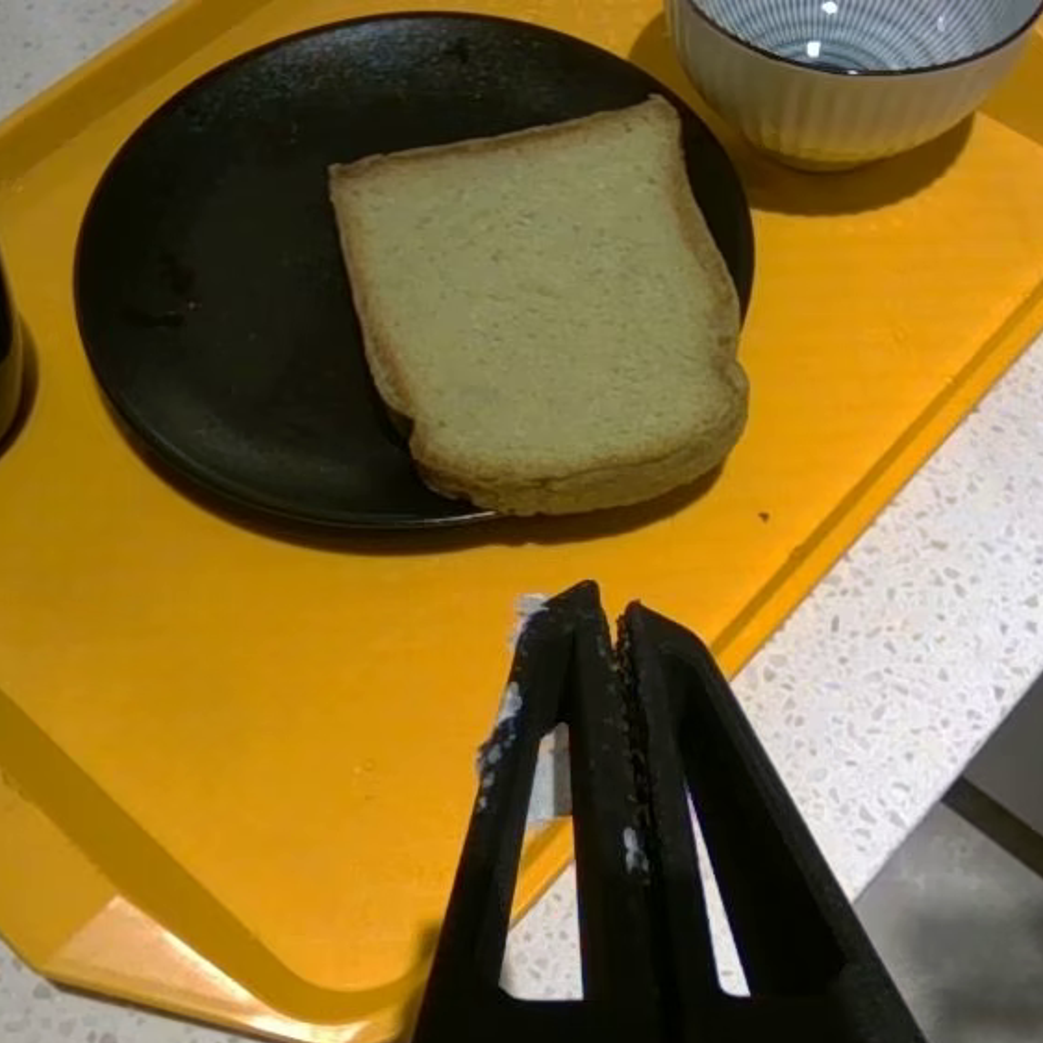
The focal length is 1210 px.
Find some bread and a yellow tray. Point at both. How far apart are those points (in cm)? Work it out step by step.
Bread: pixel (543, 293), depth ≈ 34.9 cm
Yellow tray: pixel (149, 701), depth ≈ 32.3 cm
Gap across the image ≈ 15.8 cm
Depth gap = 34.9 - 32.3 = 2.6 cm
Distance = √(gap across the image² + depth gap²) = √(15.8² + 2.6²) = 16.0 cm
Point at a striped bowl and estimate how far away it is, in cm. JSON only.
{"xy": [840, 76], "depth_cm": 33.9}
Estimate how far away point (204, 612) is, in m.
0.33
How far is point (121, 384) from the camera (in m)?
0.34
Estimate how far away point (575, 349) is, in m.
0.34
